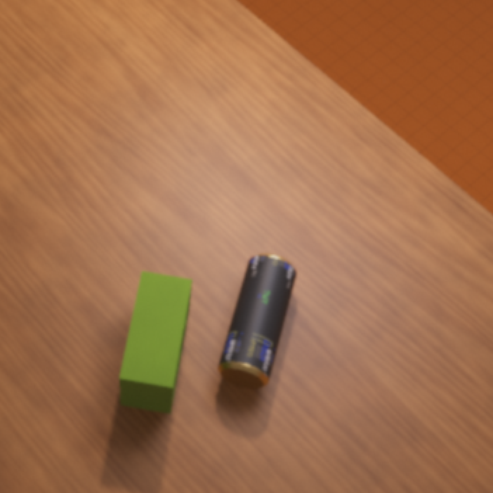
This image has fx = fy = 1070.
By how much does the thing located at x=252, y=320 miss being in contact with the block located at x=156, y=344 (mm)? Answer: 39 millimeters.
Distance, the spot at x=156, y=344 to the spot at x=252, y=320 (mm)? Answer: 104 millimeters.
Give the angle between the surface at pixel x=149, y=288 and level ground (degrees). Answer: 0°.
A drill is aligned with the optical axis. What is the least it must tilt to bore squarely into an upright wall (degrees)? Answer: 61°.
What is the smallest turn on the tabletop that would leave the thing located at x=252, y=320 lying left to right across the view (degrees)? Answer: 76°.
